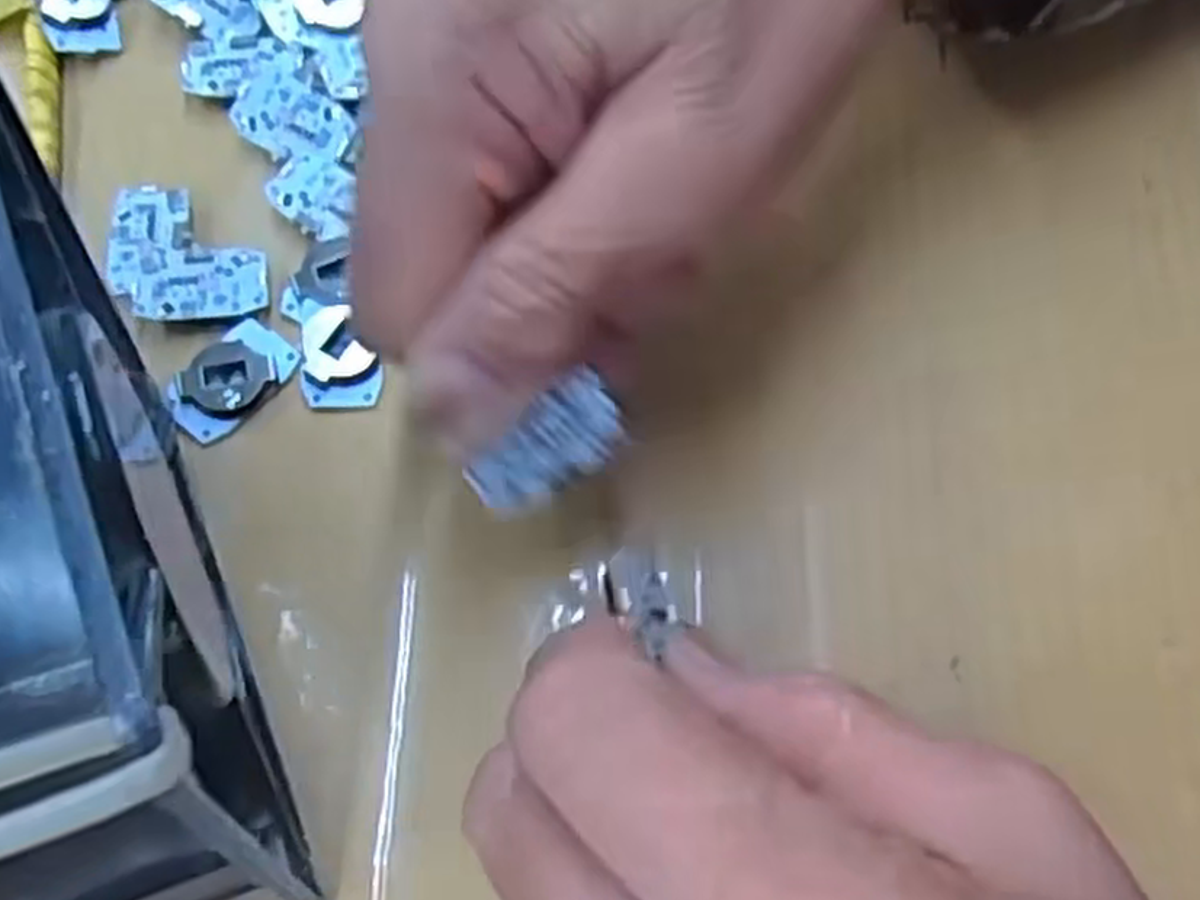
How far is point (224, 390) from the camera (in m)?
0.24
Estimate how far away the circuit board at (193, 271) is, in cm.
25.5
